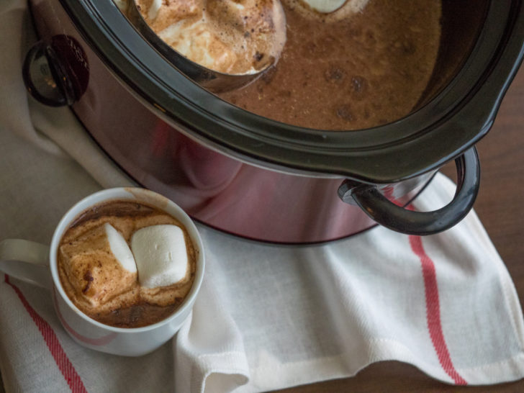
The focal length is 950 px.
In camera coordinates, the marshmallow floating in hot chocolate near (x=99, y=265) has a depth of 501mm.
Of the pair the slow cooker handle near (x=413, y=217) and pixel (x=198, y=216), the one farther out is pixel (x=198, y=216).
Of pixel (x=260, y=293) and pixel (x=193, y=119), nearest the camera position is pixel (x=193, y=119).
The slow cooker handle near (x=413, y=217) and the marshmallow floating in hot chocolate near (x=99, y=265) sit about 166mm from each other.
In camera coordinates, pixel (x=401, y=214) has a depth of 490mm.
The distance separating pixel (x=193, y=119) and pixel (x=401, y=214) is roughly 120mm.
